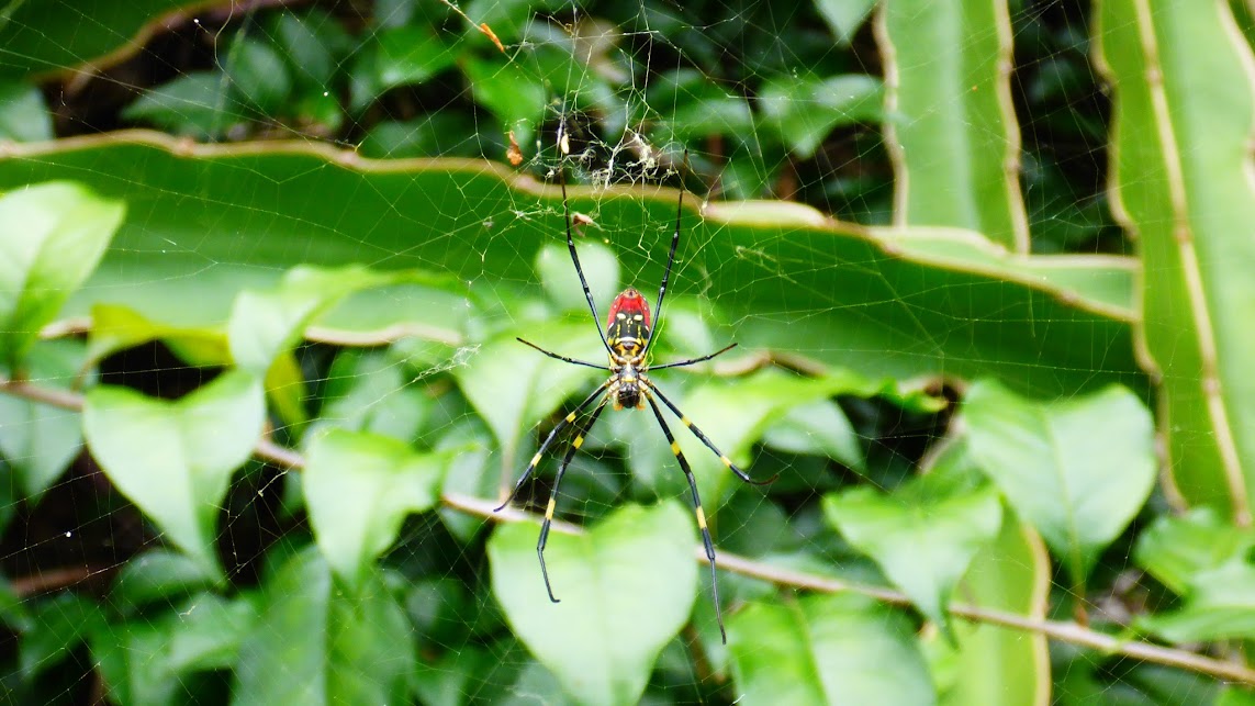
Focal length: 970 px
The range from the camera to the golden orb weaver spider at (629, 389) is 179 mm.
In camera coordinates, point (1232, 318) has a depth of 163 mm.
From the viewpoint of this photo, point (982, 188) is 178 mm away.
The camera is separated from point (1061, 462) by 131 mm.
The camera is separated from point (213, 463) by 117 mm.
